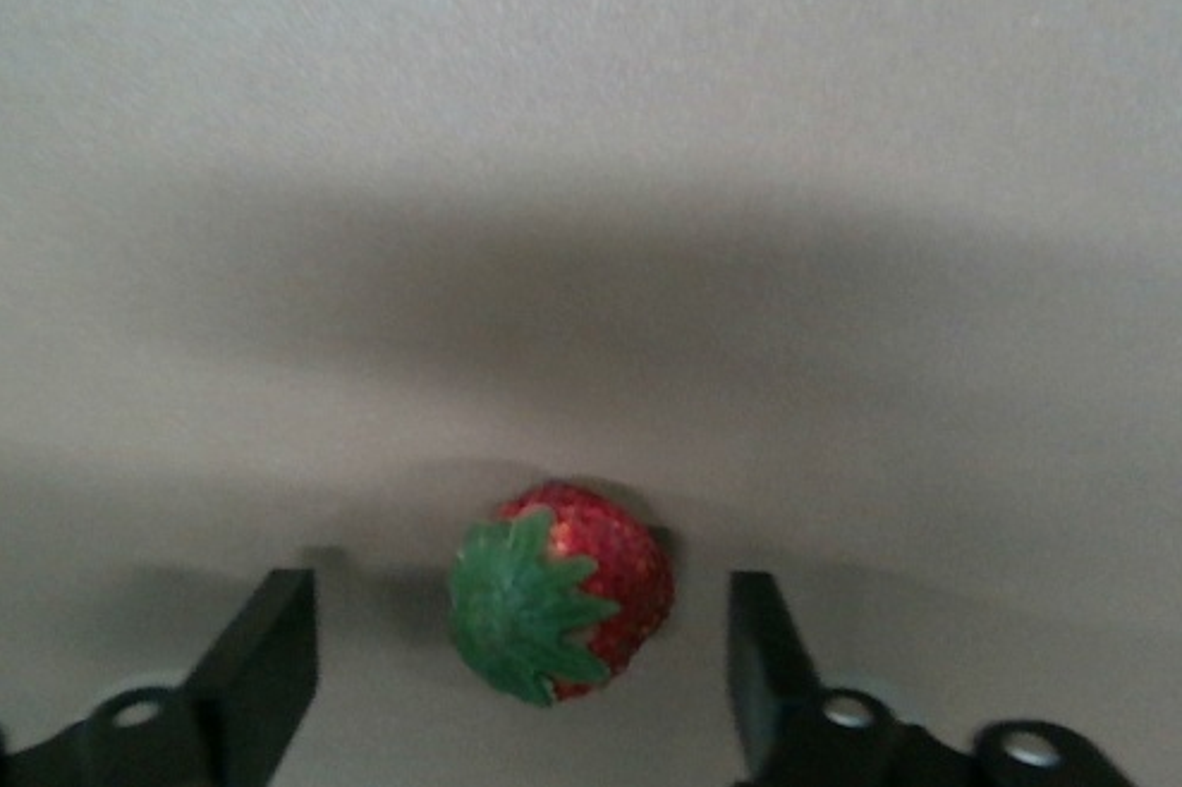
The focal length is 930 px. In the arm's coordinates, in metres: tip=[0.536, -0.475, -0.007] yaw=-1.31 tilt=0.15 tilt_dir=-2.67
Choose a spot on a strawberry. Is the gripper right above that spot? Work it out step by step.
Strawberry: pixel (558, 592)
Where the gripper would land: (521, 609)
Offset right in the picture ≈ 0.007 m
Offset up in the picture ≈ 0.020 m
Picture right, in the arm's axes = (cos(yaw), sin(yaw)) = (cos(-1.31), sin(-1.31)) = (0.258, -0.966)
Picture up, in the arm's axes = (-sin(yaw), cos(yaw)) = (0.966, 0.258)
Move = offset right × picture right + offset up × picture up = 0.007 × (0.258, -0.966) + 0.020 × (0.966, 0.258) = (0.021, -0.002) m
New position = tip + move = (0.536, -0.475) + (0.021, -0.002) = (0.557, -0.477) m
Distance to move = √(0.021² + (-0.002)²) = 0.021 m
Lined up (within 0.02 m)? 0.021 ≥ 0.02, so no
